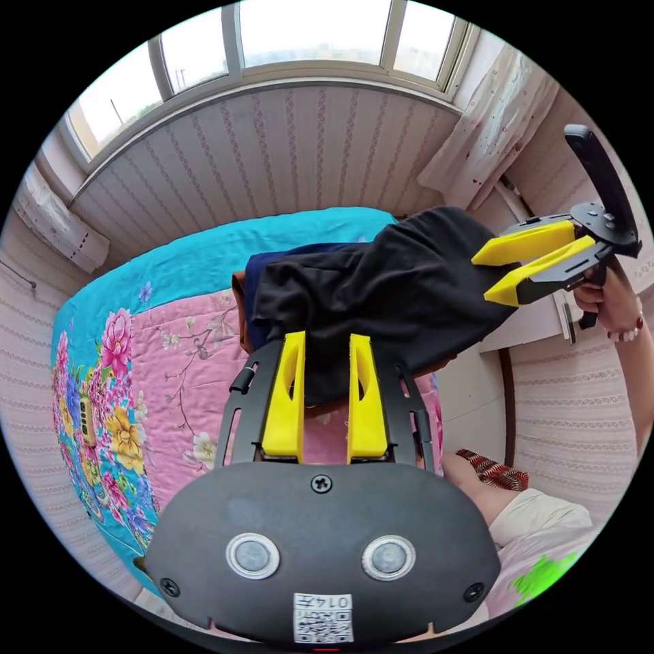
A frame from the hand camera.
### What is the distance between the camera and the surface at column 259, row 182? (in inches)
Close to 34 in.

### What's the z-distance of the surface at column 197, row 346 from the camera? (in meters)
The camera is 0.43 m from the surface at column 197, row 346.

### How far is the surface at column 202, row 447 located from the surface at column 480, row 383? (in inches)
They're about 59 in apart.

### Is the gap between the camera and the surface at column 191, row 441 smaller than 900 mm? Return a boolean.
True

